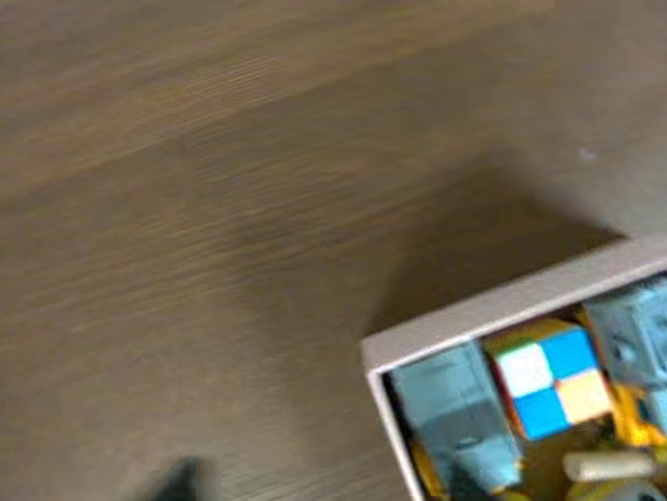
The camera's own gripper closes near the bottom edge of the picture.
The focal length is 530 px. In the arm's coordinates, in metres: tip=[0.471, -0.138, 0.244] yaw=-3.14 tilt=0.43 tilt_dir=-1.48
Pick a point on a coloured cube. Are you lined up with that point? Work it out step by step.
Coloured cube: at (545, 361)
Spot straight below the gripper: (342, 336)
Gap right in the image ≈ 0.113 m
Gap up in the image ≈ -0.006 m
Image right, in the arm's axes = (cos(yaw), sin(yaw)) = (cos(-3.14), sin(-3.14)) = (-1.000, -0.002)
Image up, in the arm's axes = (-sin(yaw), cos(yaw)) = (0.002, -1.000)
Move = gap right × image right + gap up × image up = 0.113 × (-1.000, -0.002) + (-0.006) × (0.002, -1.000) = (-0.113, 0.006) m
New position = tip + move = (0.471, -0.138) + (-0.113, 0.006) = (0.358, -0.132) m
Distance to move = √((-0.113)² + 0.006²) = 0.113 m
Lined up (within 0.02 m)? 0.113 ≥ 0.02, so no
